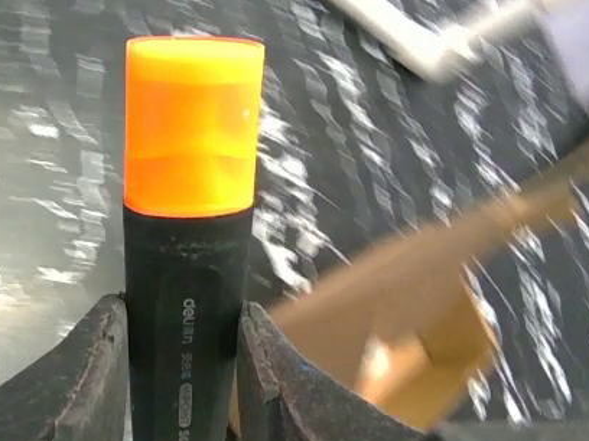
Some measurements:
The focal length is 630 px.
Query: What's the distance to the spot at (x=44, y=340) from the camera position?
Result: 283 mm
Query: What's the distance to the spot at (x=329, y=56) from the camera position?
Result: 503 mm
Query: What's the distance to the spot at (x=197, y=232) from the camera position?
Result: 121 mm
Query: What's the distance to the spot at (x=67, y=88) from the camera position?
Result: 336 mm
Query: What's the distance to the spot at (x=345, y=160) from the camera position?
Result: 475 mm
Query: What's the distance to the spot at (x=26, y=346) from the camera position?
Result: 277 mm
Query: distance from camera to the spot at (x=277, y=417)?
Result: 80 mm
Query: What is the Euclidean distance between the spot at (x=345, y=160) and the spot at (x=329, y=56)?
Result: 89 mm
